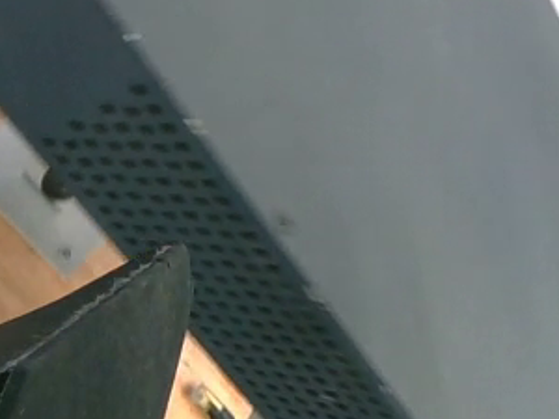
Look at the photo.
<question>Work out how far the point at (239, 196) is from the camera's viewpoint. Report lengths in inches.</question>
<answer>6.6</answer>
<question>Is the camera closer to the point at (34, 207) than to the point at (140, 313)? True or false?</question>
<answer>False</answer>
<question>Which is at less depth: the point at (138, 382) or the point at (45, 17)?</question>
<answer>point at (138, 382)</answer>
<question>Depth estimate for the point at (2, 56), please. Report lengths in inches.</question>
<answer>6.6</answer>
<question>How far does the point at (110, 285) lie from the point of view of this shot? Report lengths in inches.</question>
<answer>4.9</answer>
<question>In the actual world, the point at (45, 17) is how far from the point at (239, 196)? Report lengths in inches.</question>
<answer>2.1</answer>
<question>How far is the point at (2, 56) located from the point at (110, 285)? Report lengths in inches.</question>
<answer>2.7</answer>
